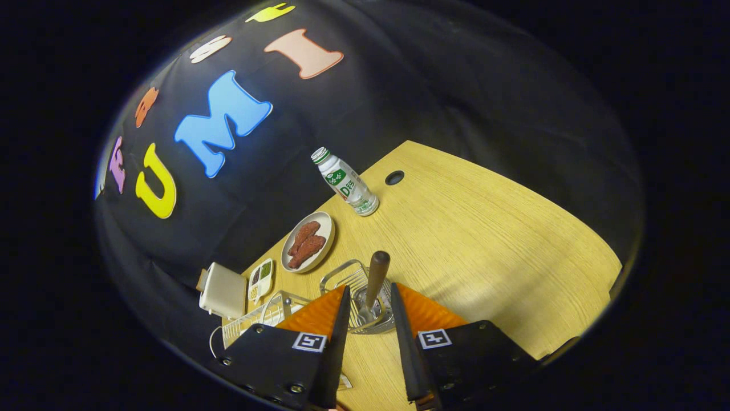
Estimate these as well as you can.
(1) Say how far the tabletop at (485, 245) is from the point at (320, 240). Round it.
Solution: About 0.39 metres
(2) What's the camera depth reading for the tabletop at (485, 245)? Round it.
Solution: About 0.24 metres
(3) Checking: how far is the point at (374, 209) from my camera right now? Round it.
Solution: About 0.46 metres
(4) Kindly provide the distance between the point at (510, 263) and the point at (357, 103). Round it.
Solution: About 0.65 metres
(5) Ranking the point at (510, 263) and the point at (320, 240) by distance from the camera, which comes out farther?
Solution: The point at (320, 240)
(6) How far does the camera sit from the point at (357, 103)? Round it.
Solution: About 0.53 metres
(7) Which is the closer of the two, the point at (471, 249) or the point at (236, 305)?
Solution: The point at (471, 249)
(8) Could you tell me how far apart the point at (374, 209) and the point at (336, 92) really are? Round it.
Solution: About 0.46 metres
